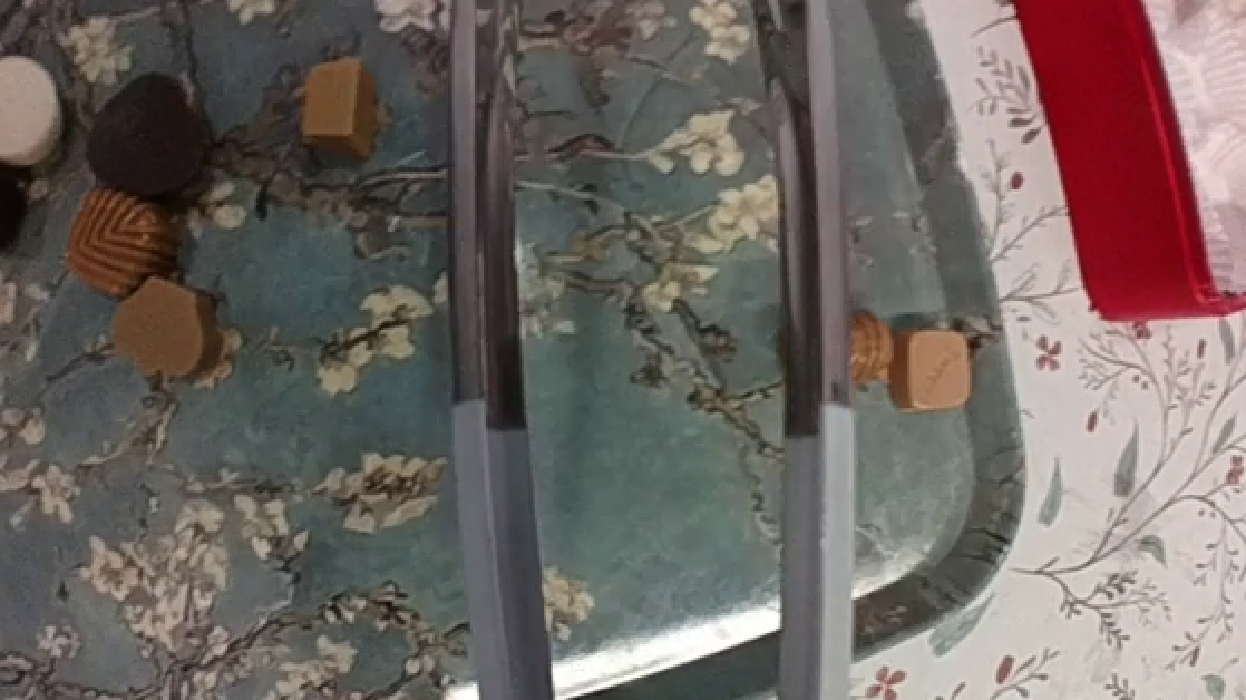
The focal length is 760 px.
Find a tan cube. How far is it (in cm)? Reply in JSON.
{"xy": [932, 360], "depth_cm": 22.5}
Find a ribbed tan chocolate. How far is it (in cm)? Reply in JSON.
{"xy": [125, 237], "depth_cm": 15.3}
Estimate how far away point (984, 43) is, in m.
0.250
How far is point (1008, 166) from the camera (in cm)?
25.2
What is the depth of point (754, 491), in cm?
21.8
